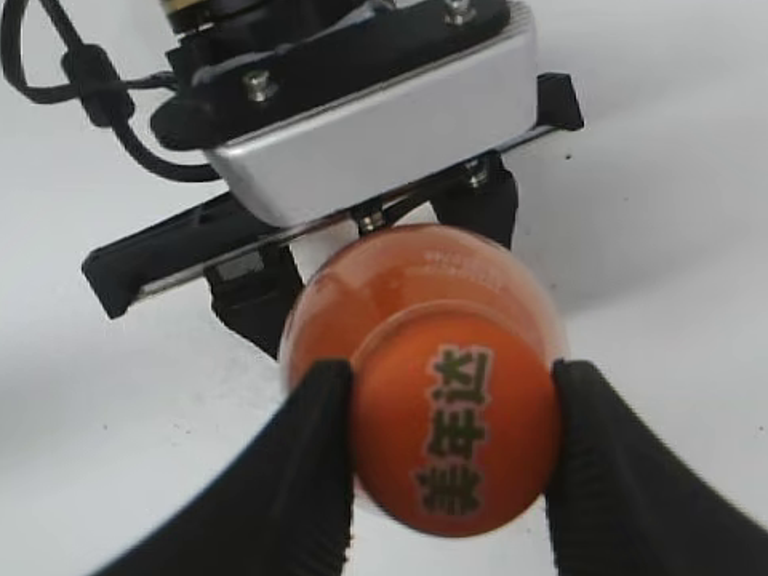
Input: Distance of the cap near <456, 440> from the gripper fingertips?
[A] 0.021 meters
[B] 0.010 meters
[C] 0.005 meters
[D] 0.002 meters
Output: A
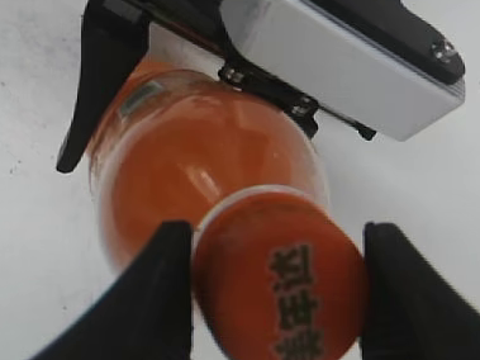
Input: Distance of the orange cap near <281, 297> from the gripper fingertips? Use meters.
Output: 0.018 meters
